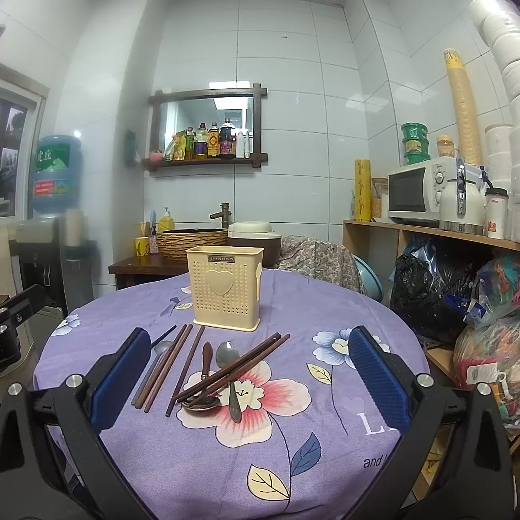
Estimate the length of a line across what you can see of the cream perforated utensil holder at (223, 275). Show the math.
Actual size: about 13.6 cm
Edge pixels: (190, 286), (259, 289)
Size in the image = sqrt((259 - 190)^2 + (289 - 286)^2) = 69 px
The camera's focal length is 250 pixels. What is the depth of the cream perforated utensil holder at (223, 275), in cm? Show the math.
Distance from the camera = focal length * actual size / size in the image = 250 * 13.6 / 69 = 49.3 cm
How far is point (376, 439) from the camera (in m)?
0.184
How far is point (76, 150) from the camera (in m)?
0.918
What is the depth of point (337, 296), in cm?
63.7
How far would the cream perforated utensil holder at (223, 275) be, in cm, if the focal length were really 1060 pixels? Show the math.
Distance from the camera = focal length * actual size / size in the image = 1060 * 13.6 / 69 = 208.9 cm
